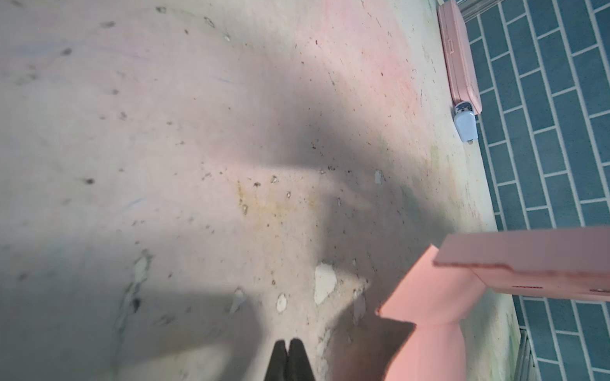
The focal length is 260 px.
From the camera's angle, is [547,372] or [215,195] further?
[547,372]

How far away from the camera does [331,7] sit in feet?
0.674

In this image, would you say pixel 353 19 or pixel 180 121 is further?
pixel 353 19

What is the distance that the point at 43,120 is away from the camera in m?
0.066

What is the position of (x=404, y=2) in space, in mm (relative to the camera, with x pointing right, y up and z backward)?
(133, 236, -373)

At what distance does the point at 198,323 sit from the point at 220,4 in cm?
12.8

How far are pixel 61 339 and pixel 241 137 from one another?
0.085 metres

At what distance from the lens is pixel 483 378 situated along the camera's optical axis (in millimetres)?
324

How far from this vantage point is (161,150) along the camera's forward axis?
87mm

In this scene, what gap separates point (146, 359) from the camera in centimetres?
7.2

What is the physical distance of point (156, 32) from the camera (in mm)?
95

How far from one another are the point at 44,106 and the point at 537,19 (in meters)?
0.882

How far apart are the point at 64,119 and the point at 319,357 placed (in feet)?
0.433

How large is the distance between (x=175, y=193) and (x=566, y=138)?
794 millimetres

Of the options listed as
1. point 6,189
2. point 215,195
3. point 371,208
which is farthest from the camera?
point 371,208

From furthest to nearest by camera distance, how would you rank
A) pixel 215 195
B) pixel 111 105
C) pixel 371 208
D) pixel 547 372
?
pixel 547 372
pixel 371 208
pixel 215 195
pixel 111 105

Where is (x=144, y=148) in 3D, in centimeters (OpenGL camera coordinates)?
(-5.3, 1.3, -8.4)

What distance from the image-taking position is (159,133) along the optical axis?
0.088 meters

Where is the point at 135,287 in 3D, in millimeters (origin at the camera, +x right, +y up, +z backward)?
(-51, -27, -74)

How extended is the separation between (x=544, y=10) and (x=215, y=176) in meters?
0.849

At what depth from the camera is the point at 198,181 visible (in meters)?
0.096

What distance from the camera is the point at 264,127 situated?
0.127 metres

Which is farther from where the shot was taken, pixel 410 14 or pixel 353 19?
pixel 410 14
